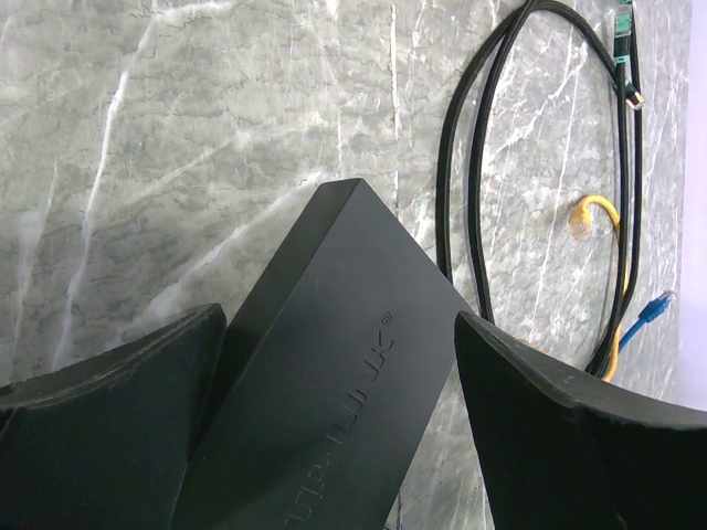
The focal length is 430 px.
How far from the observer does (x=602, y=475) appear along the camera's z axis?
0.062m

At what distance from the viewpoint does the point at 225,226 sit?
0.154m

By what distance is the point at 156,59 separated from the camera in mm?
136

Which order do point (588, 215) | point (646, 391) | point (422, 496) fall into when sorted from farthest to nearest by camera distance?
point (646, 391), point (588, 215), point (422, 496)

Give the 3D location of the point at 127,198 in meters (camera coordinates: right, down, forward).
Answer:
(-0.069, -0.022, 0.133)

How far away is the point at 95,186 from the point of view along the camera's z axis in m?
0.127

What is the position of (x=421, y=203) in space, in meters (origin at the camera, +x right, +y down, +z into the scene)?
(0.036, -0.033, 0.225)

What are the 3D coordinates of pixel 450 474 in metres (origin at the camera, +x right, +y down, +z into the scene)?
(0.058, 0.122, 0.254)

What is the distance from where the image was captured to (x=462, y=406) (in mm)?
259

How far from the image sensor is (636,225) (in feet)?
1.447

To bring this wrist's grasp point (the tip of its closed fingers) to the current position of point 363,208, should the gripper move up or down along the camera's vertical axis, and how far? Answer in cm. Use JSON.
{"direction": "up", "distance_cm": 4.0}

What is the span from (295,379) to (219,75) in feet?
0.355

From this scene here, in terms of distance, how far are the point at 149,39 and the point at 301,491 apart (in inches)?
6.21

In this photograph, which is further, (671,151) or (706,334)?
(706,334)

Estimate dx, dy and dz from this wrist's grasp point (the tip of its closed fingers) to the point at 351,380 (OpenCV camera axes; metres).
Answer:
(0.006, 0.024, 0.012)

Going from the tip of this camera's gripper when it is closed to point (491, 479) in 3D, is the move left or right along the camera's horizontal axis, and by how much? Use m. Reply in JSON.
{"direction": "right", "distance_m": 0.041}

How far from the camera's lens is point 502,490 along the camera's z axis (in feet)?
0.330

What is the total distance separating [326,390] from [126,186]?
9.4 cm

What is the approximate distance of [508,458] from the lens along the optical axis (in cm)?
9.7

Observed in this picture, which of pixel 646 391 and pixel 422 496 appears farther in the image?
pixel 646 391

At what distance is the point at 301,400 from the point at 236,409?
0.077 ft

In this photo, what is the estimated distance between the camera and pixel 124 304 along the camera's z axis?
13.4 cm

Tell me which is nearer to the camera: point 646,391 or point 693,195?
point 646,391

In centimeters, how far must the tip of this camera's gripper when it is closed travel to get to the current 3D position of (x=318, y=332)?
0.8

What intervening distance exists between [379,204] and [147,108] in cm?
8.6

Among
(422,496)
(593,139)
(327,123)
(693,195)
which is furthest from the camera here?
(693,195)

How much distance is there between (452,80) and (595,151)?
21.4cm
